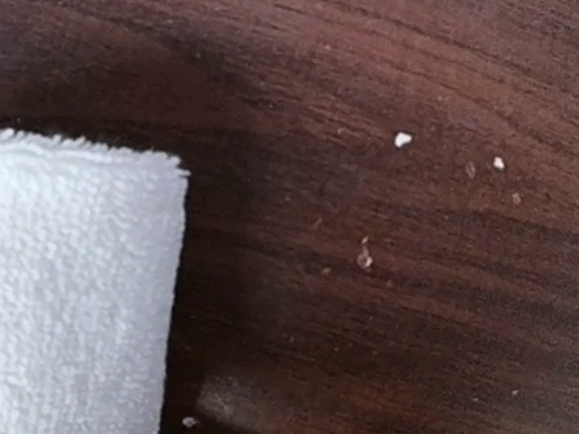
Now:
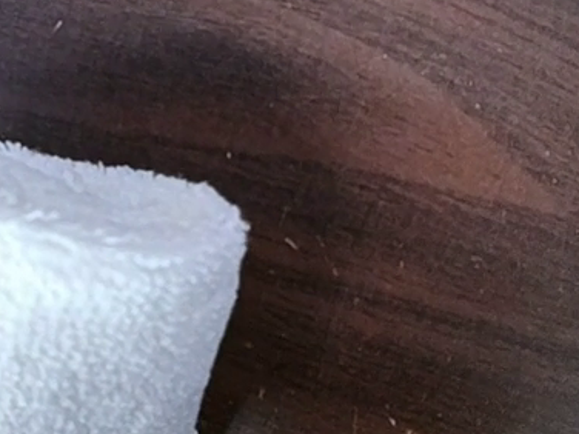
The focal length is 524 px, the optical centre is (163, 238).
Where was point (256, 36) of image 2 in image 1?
[37, 29]
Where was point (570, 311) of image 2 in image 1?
[302, 218]
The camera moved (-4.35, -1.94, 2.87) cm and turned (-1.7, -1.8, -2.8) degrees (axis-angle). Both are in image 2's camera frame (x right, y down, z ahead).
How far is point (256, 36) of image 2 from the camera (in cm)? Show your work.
In image 1: (37, 29)
Lens distortion: too large to triangulate
Depth ≈ 9.4 cm
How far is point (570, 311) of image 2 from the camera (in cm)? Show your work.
In image 1: (302, 218)
Lens distortion: too large to triangulate
Depth ≈ 7.6 cm
